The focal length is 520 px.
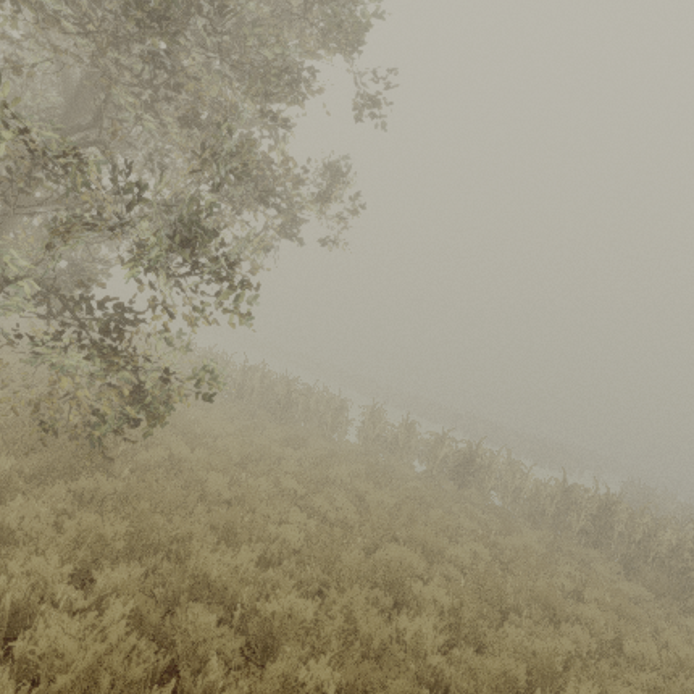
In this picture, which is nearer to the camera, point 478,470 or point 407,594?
point 407,594

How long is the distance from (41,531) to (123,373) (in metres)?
2.30

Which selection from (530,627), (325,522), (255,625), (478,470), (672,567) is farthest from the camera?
(478,470)

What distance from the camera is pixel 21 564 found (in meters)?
5.35

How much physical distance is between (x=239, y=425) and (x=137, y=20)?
11322 mm

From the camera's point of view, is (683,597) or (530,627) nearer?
(530,627)

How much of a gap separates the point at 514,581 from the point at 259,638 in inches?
216

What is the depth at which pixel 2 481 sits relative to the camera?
6964 mm

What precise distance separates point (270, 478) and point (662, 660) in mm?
6963

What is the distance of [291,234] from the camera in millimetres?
11359

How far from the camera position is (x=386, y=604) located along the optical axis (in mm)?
6893

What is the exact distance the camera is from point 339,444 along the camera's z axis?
17.6 m

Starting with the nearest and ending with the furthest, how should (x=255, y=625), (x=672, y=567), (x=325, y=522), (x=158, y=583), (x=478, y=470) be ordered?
(x=255, y=625) → (x=158, y=583) → (x=325, y=522) → (x=672, y=567) → (x=478, y=470)

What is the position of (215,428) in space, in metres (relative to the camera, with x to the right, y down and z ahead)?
(-3.20, 1.94, 13.13)

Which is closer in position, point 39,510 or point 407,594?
point 39,510

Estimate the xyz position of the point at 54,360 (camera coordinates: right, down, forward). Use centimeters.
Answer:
(-359, 13, 657)

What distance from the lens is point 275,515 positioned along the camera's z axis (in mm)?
8486

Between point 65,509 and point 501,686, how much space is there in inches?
218

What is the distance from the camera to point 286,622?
5.65 metres

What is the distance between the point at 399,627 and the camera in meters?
6.12

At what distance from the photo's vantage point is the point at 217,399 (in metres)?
17.6
